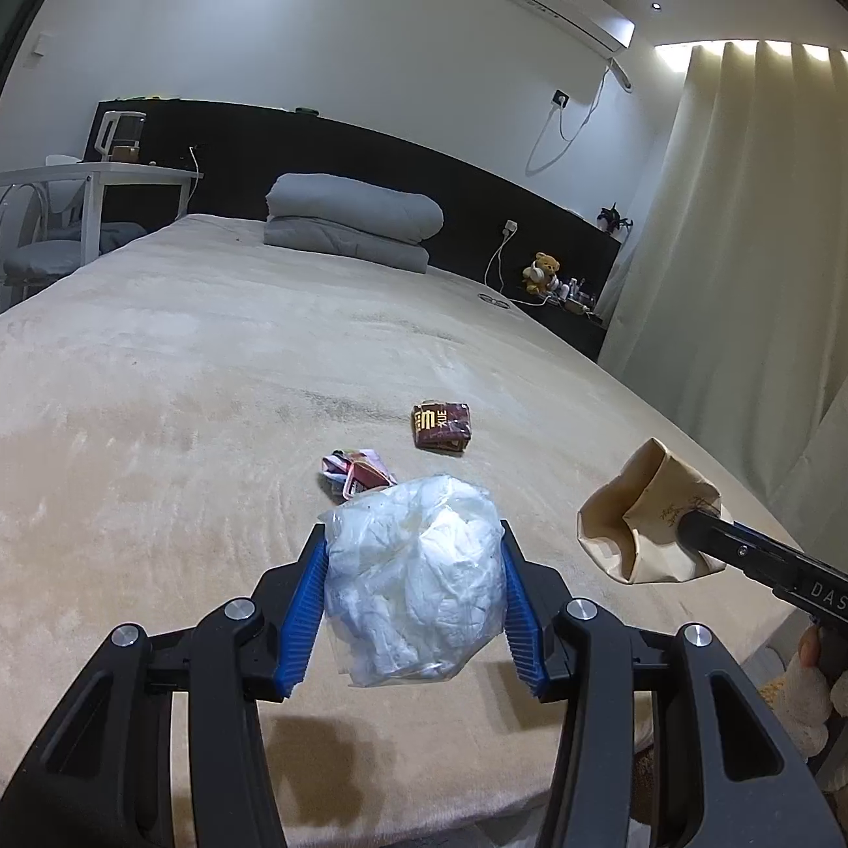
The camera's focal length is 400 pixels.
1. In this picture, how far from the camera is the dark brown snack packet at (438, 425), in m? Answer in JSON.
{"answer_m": 0.403}
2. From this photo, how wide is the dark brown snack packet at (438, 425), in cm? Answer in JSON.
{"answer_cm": 6.0}
